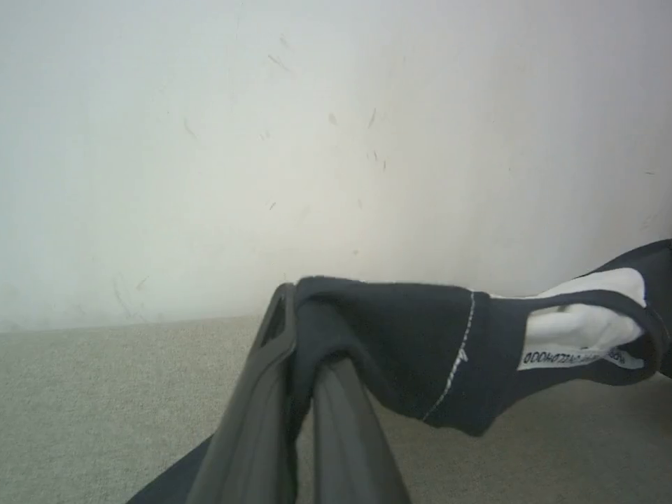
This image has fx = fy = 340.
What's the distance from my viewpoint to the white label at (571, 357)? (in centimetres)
15.8
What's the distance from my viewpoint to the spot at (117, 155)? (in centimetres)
43.4
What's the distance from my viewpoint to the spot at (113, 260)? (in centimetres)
49.1
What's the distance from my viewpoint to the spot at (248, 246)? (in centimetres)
55.0
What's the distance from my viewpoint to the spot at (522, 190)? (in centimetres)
67.3
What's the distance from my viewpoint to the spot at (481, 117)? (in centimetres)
57.9
